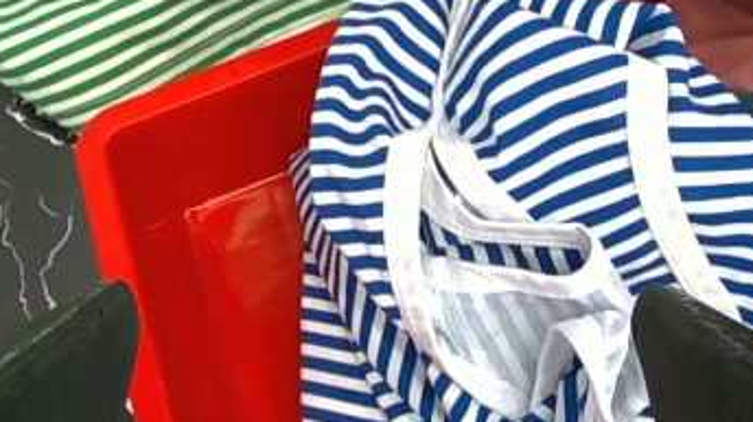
the blue-and-white striped garment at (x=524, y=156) left or right of hand: right
the blue-and-white striped garment along-axis offset from the fingertips: 111 millimetres
the red tray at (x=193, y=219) fingertip range: 277 millimetres
